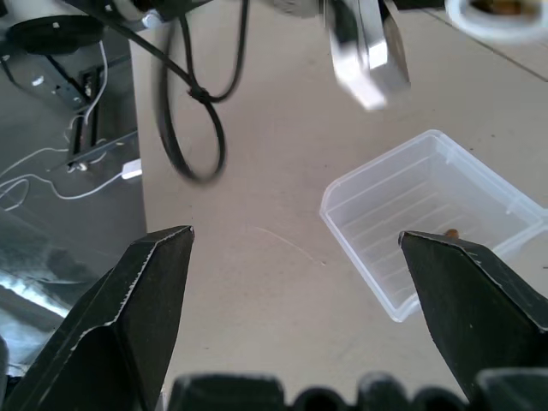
For my depth test, please say which of the point at (257, 307) and the point at (463, 352) is the farther object.
the point at (257, 307)
Is the distance from the camera to the point at (389, 339) greater than the distance to the point at (497, 341)?
yes
Distance from camera to the point at (514, 331): does it exceed 12 centimeters?
no
What is the range offset of the point at (288, 169) behind the point at (413, 275) in centimeters?
23.1 centimeters
In three-dimensional space, how far apart are the point at (497, 341) and the point at (257, 307) in centimeters?
21.0 centimeters
dist the point at (389, 339) to the point at (288, 169) in centimeters?
17.5 centimeters
